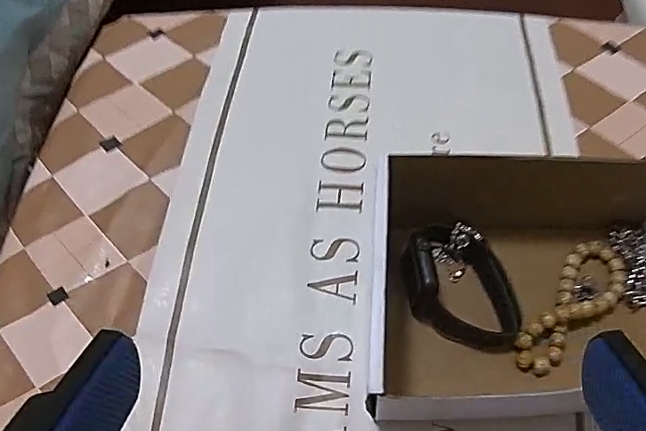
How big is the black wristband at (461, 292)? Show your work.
Actual size ≈ 7.0 cm
Endpoints: (443, 225), (476, 348)
Size in the image = sqrt((476 - 443)^2 + (348 - 225)^2) = 127 px
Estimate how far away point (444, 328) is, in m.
0.274
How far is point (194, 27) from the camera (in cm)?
43.6
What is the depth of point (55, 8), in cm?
42.9
